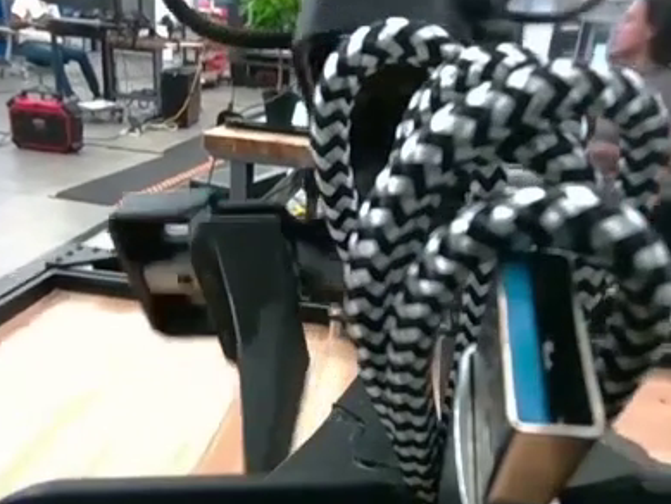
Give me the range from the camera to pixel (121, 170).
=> 412.1cm
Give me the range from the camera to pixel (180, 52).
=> 550.8cm
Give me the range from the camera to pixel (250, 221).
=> 17.4cm
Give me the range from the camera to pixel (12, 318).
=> 56.7cm
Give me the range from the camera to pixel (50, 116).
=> 434.8cm
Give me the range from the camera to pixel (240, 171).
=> 168.3cm
